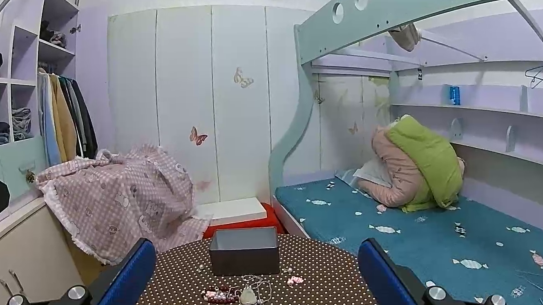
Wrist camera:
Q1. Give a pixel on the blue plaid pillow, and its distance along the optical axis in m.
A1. Blue plaid pillow not found

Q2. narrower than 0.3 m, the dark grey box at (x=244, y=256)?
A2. Yes

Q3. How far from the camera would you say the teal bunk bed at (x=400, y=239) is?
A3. Approx. 1.026 m

